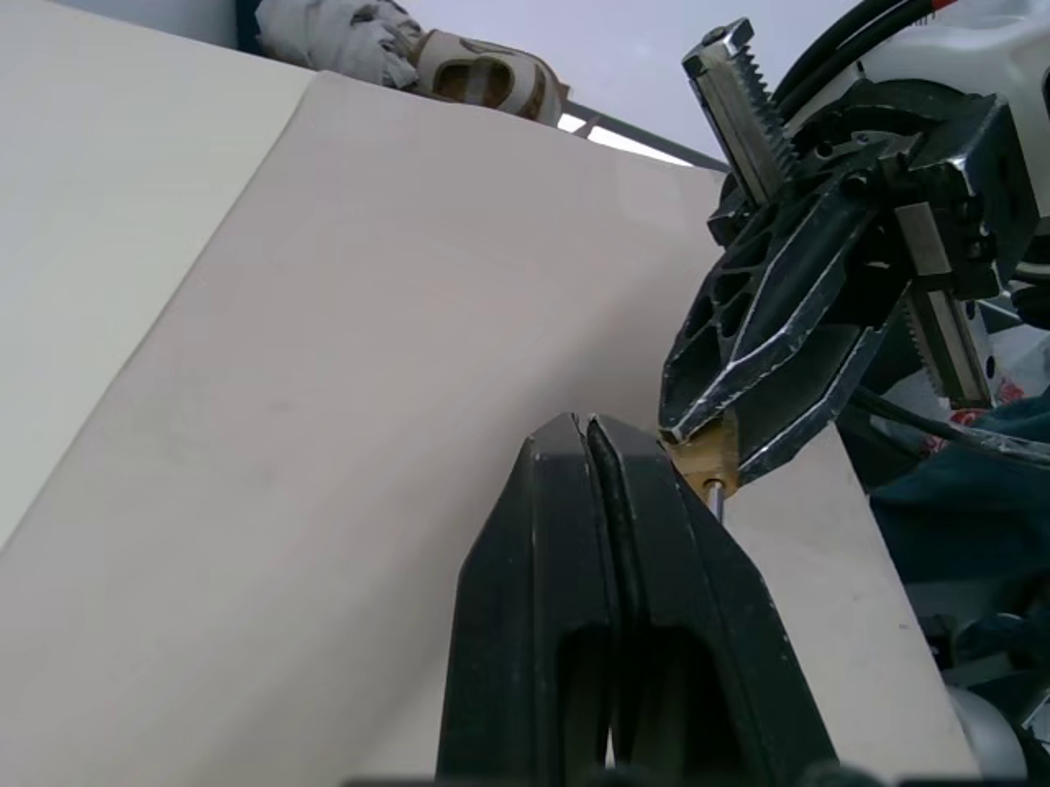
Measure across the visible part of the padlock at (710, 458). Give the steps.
Real size: about 1.3 cm
Opposite edges: (698, 431), (728, 497)
Size in the image = sqrt((728 - 698)^2 + (497 - 431)^2) = 72 px
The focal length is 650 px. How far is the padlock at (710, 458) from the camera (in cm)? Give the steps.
Distance from the camera = focal length * real size / size in the image = 650 * 1.3 / 72 = 11.7 cm
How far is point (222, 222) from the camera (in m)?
0.370
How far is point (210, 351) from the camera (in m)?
0.302
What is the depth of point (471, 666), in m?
0.060
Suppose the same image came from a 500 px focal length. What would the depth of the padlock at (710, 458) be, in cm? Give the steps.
Distance from the camera = focal length * real size / size in the image = 500 * 1.3 / 72 = 9.0 cm
